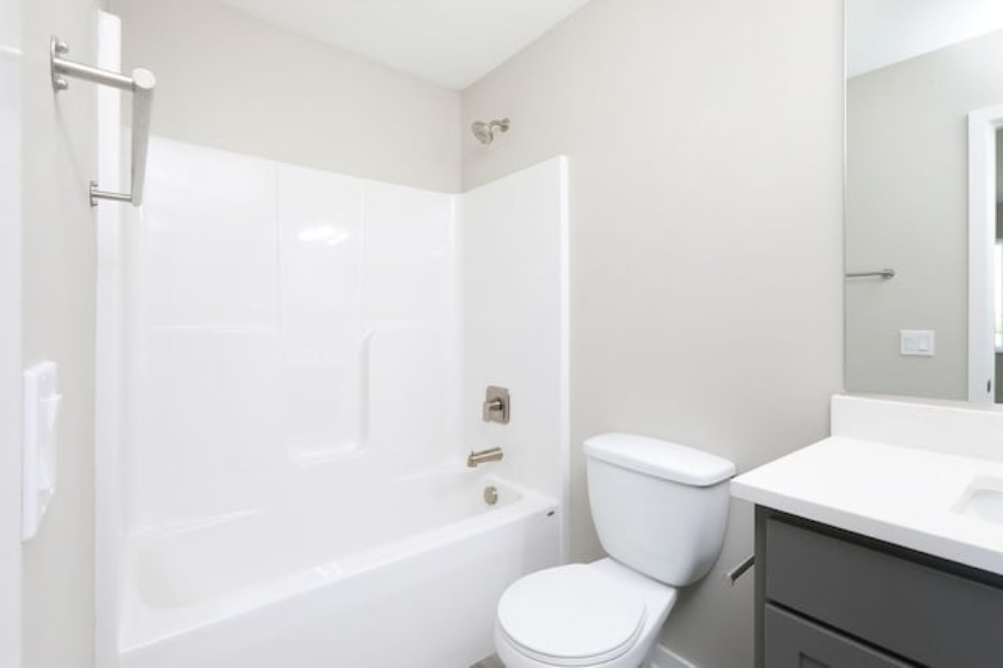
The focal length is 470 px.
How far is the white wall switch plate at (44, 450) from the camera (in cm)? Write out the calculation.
Endpoints: (37, 363), (35, 536)
Real size ~ 15.8 cm
Size in pixels = sqrt((37 - 35)**2 + (536 - 363)**2) = 173 px
Distance = focal length * real size / size in pixels = 470 * 15.8 / 173 = 42.9 cm
